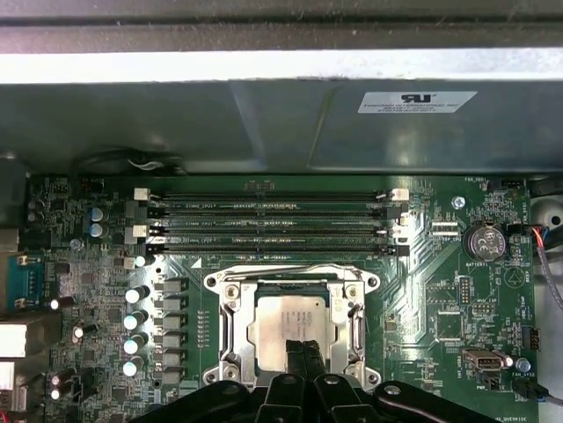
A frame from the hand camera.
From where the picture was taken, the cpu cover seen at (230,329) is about 7.8in away.
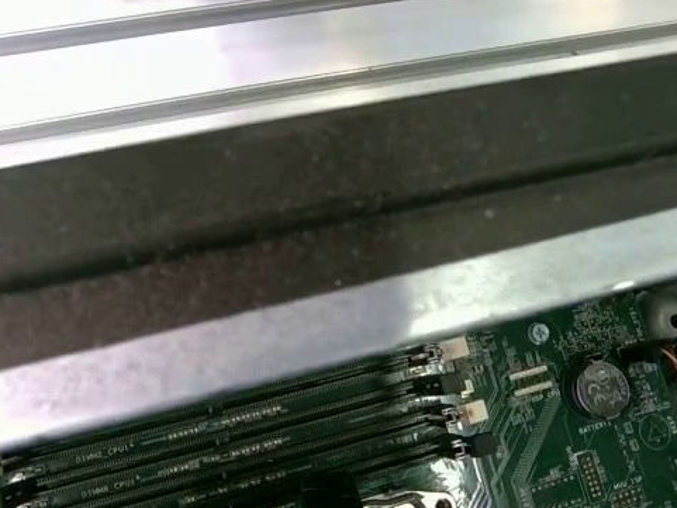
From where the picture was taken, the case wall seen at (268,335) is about 1.5in away.
